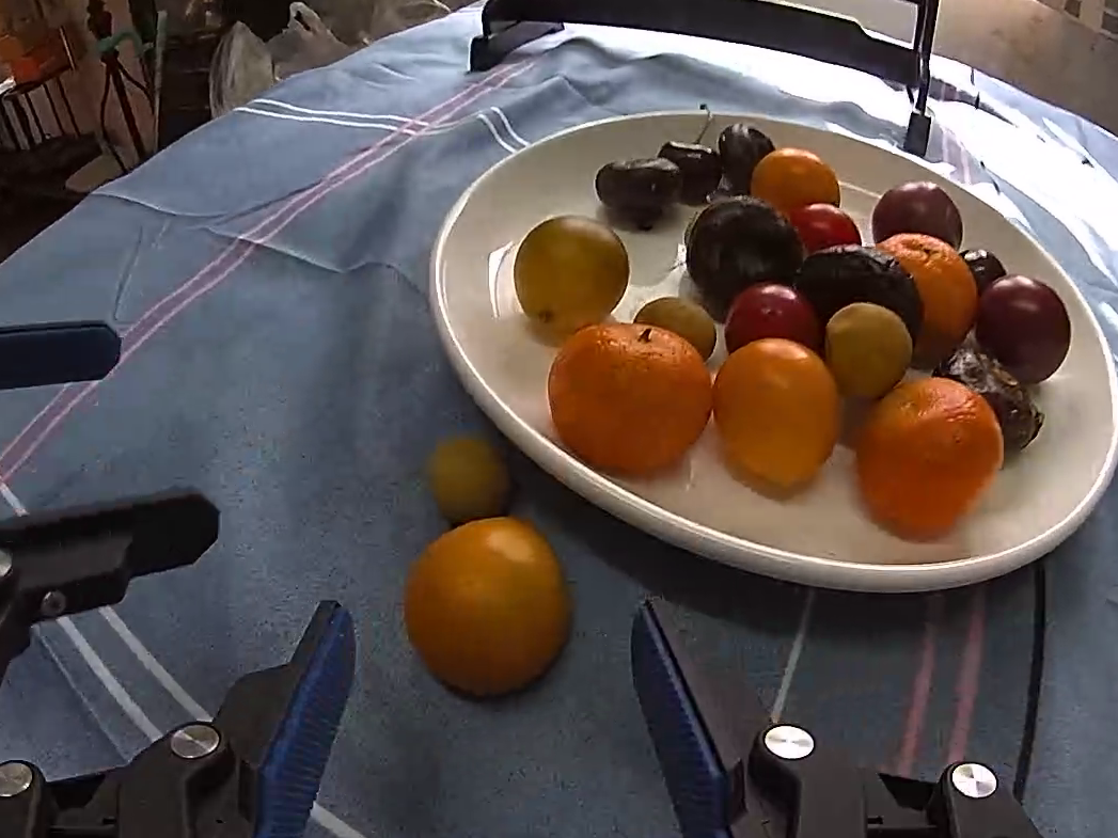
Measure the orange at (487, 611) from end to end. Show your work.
True size ~ 3.9 cm
Opposite edges: (459, 525), (514, 691)
Size in the image = sqrt((514 - 459)**2 + (691 - 525)**2) = 175 px
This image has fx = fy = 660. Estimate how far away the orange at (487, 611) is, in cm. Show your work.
Depth = focal length * true size / size in the image = 660 * 3.9 / 175 = 14.7 cm
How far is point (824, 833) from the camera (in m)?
0.06
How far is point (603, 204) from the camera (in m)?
0.27
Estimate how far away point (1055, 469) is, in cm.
14.5
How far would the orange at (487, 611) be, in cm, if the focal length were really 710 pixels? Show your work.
Depth = focal length * true size / size in the image = 710 * 3.9 / 175 = 15.8 cm
